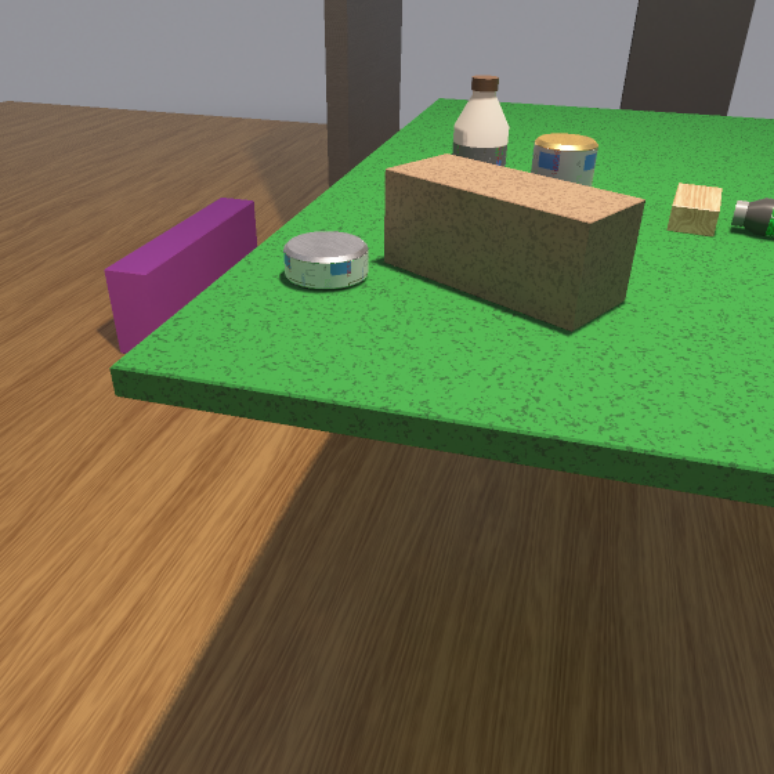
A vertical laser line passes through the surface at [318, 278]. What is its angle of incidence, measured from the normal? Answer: 90°.
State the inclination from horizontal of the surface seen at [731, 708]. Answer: 0°.
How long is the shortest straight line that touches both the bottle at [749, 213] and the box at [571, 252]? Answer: 28 centimetres.
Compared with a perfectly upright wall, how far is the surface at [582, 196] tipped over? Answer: 90°.
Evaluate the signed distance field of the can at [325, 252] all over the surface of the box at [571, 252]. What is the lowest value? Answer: 3 centimetres.
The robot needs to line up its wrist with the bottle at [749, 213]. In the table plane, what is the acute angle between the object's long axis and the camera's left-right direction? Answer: 27°.
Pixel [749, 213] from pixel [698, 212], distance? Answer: 6 centimetres.
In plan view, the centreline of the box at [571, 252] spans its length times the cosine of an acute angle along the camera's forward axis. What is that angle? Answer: 47°.
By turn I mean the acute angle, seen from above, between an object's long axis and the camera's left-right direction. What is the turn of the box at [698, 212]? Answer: 67°.
